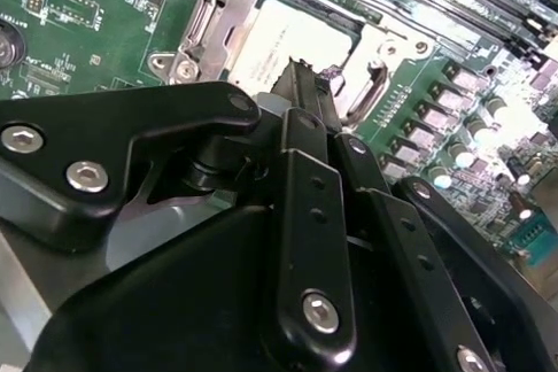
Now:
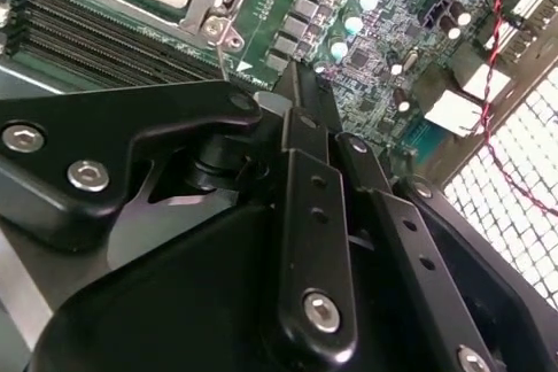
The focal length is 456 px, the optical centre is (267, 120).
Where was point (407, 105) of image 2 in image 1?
[528, 212]
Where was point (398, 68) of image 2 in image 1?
[526, 178]
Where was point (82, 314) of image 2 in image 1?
on the gripper
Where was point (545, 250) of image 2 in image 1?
out of view
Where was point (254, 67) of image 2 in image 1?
hidden
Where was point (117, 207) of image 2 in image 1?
on the gripper
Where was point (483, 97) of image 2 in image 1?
out of view
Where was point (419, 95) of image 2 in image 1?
[540, 201]
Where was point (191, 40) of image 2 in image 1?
hidden
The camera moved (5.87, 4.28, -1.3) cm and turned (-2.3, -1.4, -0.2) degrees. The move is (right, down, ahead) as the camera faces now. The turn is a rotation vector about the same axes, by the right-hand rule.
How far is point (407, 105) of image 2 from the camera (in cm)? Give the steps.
In image 1: (528, 212)
Lens distortion: small
With the camera's turn undone = (528, 212) rotated by (2.3, 1.4, 0.2) degrees = (541, 195)
Shift in x = 541 - 407 = 134 px
Pixels from centre = 541 - 267 = 274 px
Depth = (focal length * move right - pixels from centre * move ahead) / shift = (456 * 5.87 - 274 * (-1.3)) / 134 = (2676.72 - (-356.2)) / 134 = 3032.92 / 134 = 22.6 cm
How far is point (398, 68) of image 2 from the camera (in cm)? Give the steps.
In image 1: (526, 178)
Lens distortion: small
With the camera's turn undone = (526, 178) rotated by (2.3, 1.4, 0.2) degrees = (540, 161)
Shift in x = 540 - 398 = 142 px
Pixels from centre = 540 - 267 = 273 px
Depth = (focal length * move right - pixels from centre * move ahead) / shift = (456 * 5.87 - 273 * (-1.3)) / 142 = (2676.72 - (-354.9)) / 142 = 3031.62 / 142 = 21.3 cm
